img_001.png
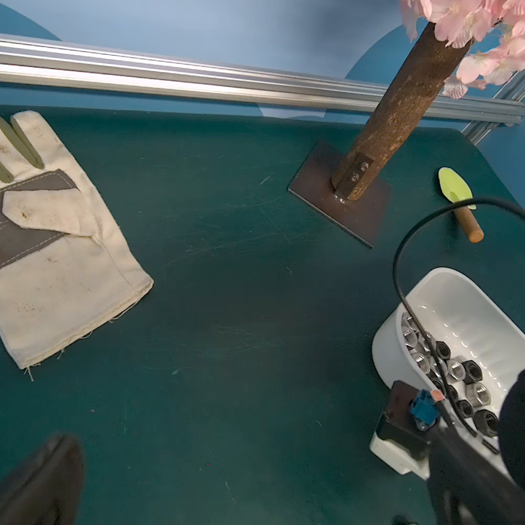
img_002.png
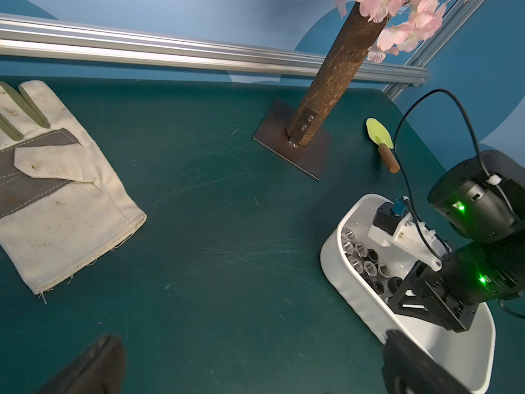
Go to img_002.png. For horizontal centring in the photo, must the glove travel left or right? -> right
